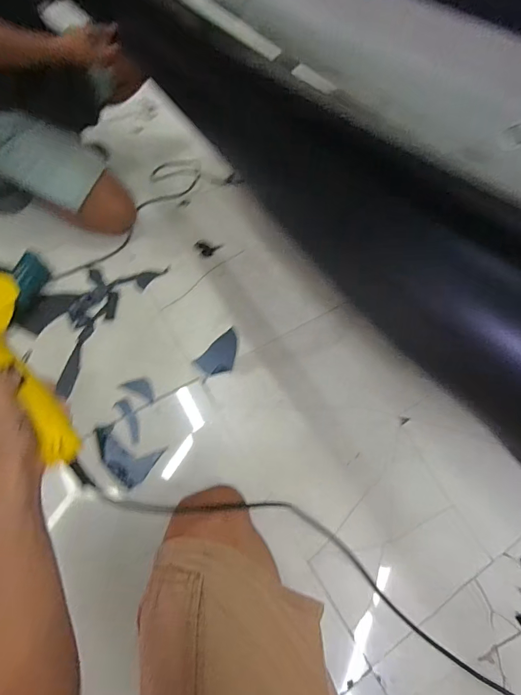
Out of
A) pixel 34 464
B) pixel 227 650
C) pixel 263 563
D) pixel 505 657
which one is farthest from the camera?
pixel 505 657

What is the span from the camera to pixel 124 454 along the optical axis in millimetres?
770

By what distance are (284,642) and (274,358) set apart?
1.816 feet

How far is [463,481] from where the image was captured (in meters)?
0.75

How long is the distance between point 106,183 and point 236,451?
782 mm

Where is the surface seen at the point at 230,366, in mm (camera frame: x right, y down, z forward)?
(-71, 44, 884)

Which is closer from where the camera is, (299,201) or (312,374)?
(299,201)

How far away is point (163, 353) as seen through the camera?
2.959 ft

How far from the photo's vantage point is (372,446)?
0.77 m

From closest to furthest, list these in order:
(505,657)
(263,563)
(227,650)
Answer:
(227,650) → (263,563) → (505,657)

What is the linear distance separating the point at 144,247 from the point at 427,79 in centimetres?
81.2

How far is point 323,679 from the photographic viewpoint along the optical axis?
387mm

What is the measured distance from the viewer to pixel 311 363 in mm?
851

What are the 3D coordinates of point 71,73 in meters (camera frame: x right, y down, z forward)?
(-0.494, -0.718, 0.988)

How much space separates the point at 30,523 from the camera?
12.39 inches

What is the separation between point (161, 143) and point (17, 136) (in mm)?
548

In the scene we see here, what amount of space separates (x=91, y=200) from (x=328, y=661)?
3.686ft

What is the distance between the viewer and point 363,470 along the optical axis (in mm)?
747

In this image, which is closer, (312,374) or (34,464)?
(34,464)

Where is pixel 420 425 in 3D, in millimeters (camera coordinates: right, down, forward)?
(330, 162, 781)

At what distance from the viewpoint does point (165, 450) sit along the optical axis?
76.6 centimetres

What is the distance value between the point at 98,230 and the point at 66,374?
0.44 m

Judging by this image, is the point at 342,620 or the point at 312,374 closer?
the point at 342,620
